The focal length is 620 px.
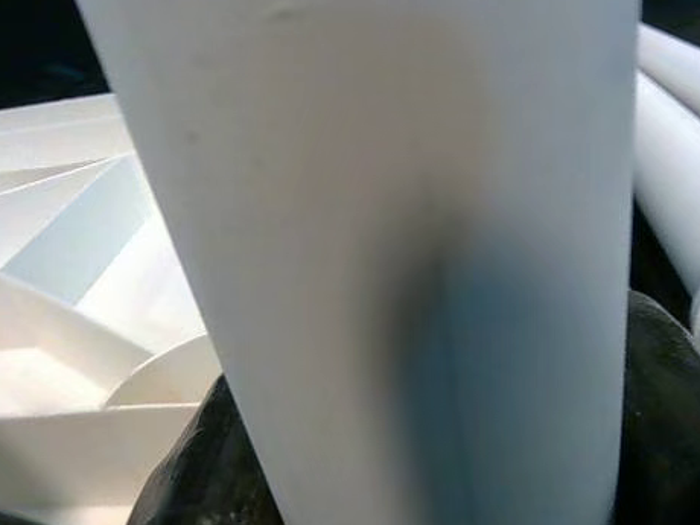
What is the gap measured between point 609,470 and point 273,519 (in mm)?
32

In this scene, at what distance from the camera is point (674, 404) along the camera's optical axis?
58mm

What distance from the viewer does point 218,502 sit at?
0.058 m

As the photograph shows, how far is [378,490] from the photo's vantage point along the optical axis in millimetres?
53

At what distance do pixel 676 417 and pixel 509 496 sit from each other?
0.061ft

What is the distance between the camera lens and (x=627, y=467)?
0.058 meters

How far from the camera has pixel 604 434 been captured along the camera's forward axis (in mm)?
55

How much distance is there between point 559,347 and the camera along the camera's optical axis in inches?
2.01

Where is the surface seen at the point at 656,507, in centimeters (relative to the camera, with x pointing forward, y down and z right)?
(5.6, 2.2, 2.8)

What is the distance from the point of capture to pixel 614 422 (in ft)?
0.186

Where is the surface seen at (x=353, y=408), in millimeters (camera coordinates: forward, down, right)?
(51, 12, 0)

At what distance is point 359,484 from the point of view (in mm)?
53

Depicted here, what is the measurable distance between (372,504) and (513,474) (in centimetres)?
1.2

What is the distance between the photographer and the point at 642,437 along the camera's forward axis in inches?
2.25

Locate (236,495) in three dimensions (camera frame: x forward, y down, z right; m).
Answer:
(0.059, 0.022, -0.011)
